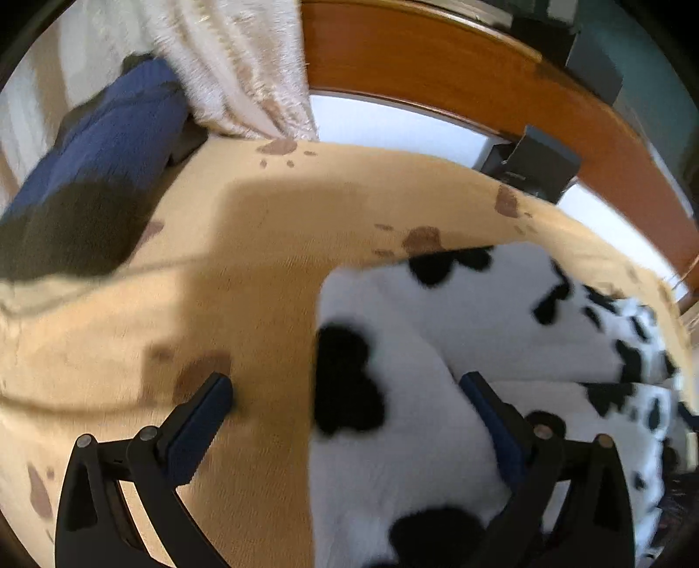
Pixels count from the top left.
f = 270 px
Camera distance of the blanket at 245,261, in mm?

roughly 149 mm

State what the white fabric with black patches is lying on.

It is lying on a tan cloth with brown spots.

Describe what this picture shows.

A two-fingered gripper is held over a tan surface with brown spots, where a white cloth with black patches lies near a blue and dark striped fabric item, with a curved wooden board behind them.

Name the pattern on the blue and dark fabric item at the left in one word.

Striped

